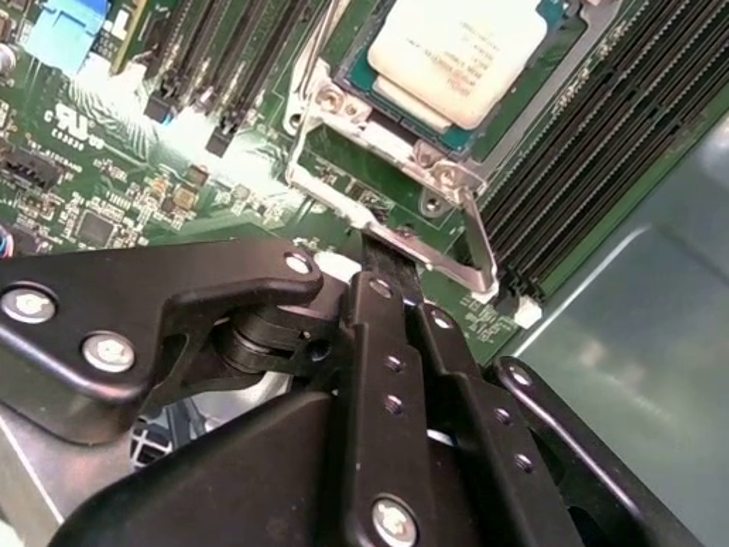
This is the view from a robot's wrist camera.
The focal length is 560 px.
estimated depth of the point at <382, 501> (millimeters) ... 64
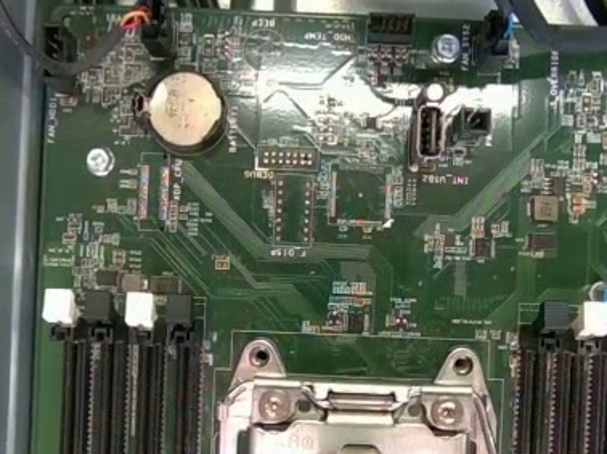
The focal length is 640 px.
estimated depth of the green board seen at <333, 223> (millimeters) ... 178
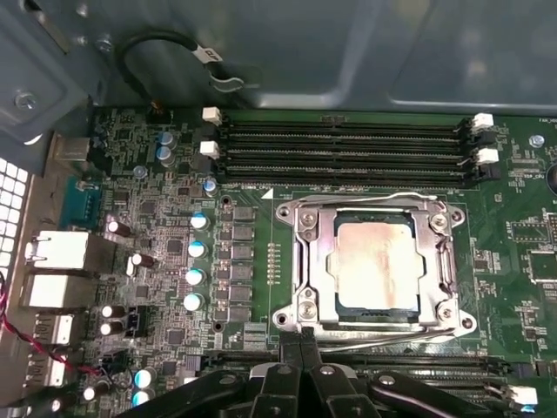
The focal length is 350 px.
estimated depth of the point at <303, 284> (millimeters) ... 174
